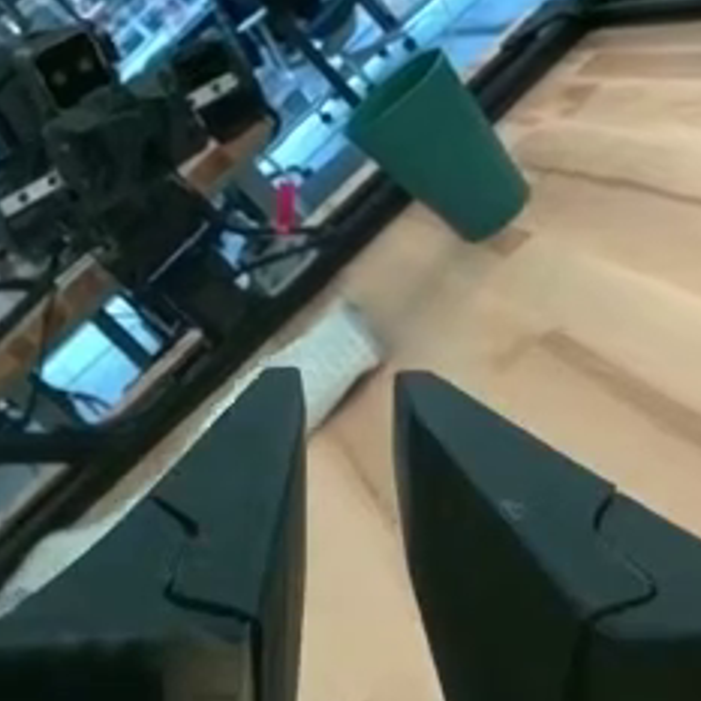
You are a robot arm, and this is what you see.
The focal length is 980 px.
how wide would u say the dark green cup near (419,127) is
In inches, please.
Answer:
2.5 in
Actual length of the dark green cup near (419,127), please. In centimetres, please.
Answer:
12.3 cm
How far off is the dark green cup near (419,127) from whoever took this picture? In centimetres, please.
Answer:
59.8 cm
